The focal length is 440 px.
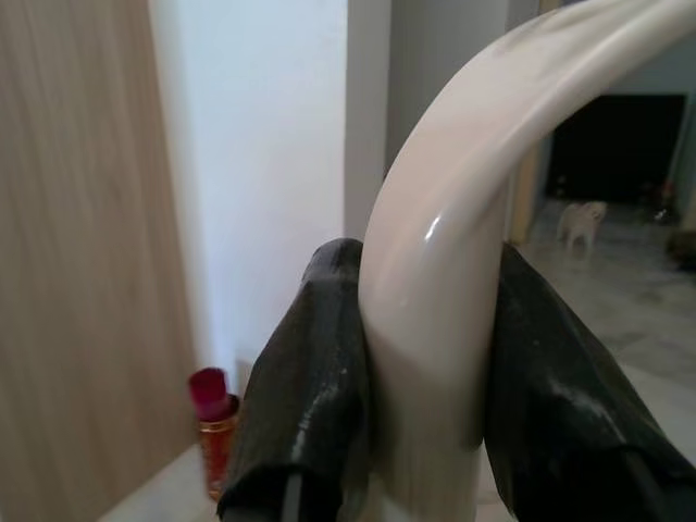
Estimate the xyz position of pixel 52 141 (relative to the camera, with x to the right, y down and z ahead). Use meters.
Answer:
(-0.529, -0.197, 0.761)

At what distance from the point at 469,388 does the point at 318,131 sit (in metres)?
0.72

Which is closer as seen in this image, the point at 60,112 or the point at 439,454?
the point at 439,454

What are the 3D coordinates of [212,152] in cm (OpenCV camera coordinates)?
(-26.2, -19.1, 82.0)

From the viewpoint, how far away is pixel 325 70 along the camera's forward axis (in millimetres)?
712

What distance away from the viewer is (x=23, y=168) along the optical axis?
73.7 centimetres

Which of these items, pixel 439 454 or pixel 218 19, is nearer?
pixel 439 454

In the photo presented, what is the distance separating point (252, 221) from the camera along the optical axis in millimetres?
821

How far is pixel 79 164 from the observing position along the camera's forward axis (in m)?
0.79

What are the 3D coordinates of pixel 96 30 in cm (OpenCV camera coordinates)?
(-46.6, -40.6, 78.7)

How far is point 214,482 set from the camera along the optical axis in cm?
91.9

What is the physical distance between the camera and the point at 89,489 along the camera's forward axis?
889 millimetres

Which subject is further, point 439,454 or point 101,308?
point 101,308

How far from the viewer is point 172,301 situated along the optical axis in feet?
3.29

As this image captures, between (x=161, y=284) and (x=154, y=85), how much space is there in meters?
0.42

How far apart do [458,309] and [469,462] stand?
0.098 ft

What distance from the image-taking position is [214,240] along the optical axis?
883mm

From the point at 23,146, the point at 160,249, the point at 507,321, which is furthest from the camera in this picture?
the point at 160,249

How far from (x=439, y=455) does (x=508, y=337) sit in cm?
2.2

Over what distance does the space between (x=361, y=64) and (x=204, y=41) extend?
11.11 inches

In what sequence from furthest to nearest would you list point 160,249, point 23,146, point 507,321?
point 160,249
point 23,146
point 507,321

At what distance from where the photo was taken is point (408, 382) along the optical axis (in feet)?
0.20

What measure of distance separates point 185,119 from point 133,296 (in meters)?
0.39
